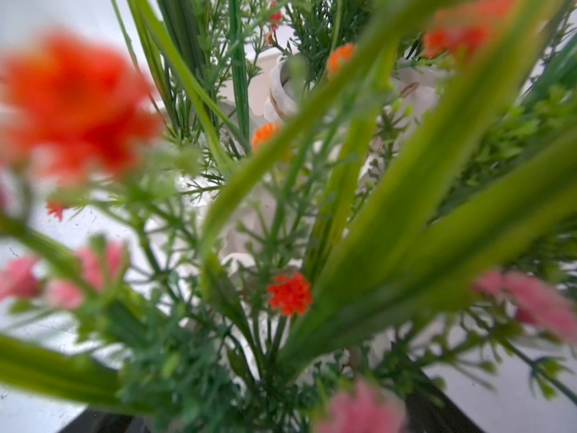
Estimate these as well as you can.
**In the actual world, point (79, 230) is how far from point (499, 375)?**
approx. 30.6 cm

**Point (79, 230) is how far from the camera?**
approx. 17.6 cm

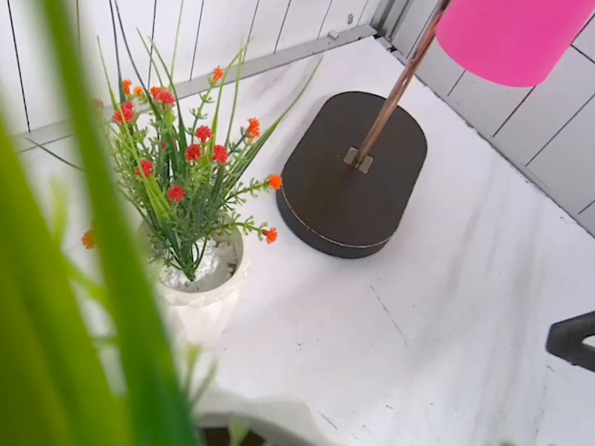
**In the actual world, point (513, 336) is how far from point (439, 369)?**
approx. 8.6 cm

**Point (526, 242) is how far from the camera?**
approx. 53.7 cm

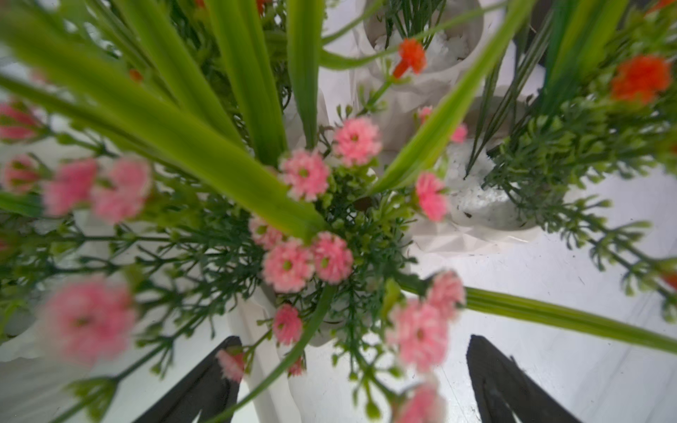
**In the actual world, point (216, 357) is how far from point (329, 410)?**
approx. 12.0 cm

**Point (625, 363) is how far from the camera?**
approx. 16.9 cm

